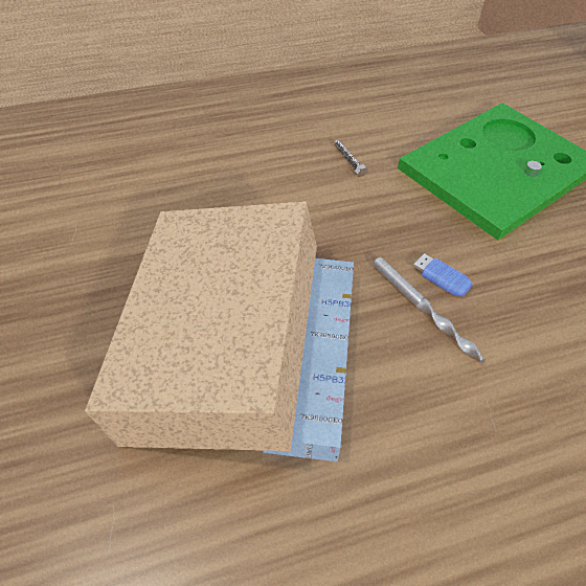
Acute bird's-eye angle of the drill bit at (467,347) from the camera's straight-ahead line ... 37 deg
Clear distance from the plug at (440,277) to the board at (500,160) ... 5 centimeters
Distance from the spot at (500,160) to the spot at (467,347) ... 20 centimeters
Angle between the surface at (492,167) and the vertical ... 90 deg
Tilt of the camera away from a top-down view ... 39 deg
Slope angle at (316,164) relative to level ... 0 deg
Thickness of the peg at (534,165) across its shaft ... 1 centimeter
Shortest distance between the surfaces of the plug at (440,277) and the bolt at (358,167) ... 10 centimeters
